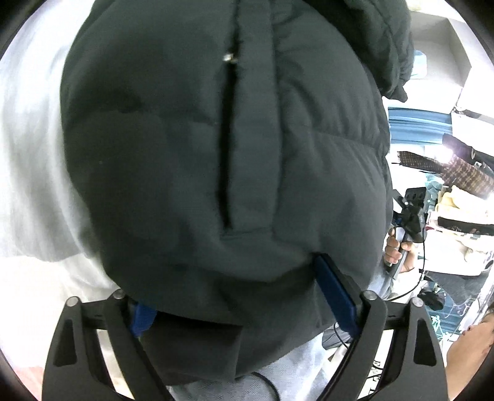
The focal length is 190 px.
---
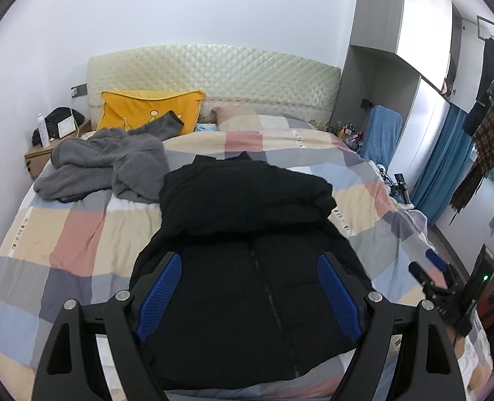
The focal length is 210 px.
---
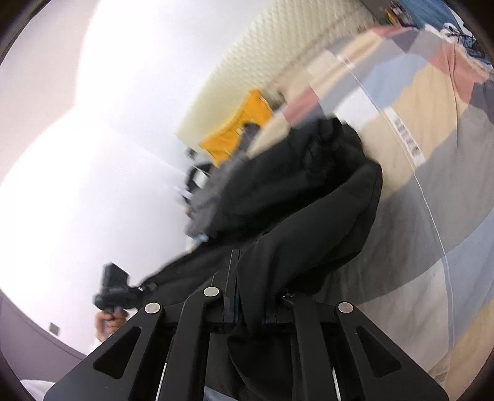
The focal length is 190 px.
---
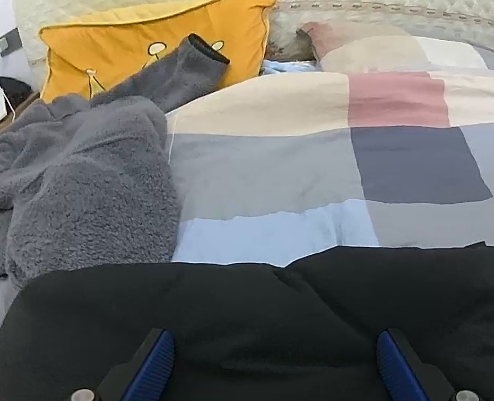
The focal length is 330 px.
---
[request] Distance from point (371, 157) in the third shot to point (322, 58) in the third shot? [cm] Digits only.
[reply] 72.4
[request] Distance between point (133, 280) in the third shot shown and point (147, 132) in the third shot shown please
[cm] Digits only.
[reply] 141.7
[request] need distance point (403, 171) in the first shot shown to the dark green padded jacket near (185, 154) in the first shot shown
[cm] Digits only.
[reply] 216.3
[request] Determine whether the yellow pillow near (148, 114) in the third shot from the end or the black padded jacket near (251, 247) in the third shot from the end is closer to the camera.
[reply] black padded jacket
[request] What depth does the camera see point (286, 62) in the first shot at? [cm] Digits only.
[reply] 8.8
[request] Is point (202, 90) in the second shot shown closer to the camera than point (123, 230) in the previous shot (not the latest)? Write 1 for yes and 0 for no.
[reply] 1
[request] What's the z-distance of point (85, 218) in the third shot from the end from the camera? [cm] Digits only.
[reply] 49.9
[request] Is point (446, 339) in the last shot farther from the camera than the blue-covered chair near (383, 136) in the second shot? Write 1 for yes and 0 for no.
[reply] 0
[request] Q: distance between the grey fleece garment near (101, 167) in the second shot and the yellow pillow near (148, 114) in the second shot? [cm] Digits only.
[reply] 51.2
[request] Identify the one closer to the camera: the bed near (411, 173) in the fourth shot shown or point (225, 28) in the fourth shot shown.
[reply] bed near (411, 173) in the fourth shot shown
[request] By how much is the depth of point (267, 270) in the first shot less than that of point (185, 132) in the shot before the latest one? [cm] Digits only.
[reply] 139.2
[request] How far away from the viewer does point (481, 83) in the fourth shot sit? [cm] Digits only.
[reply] 50.1
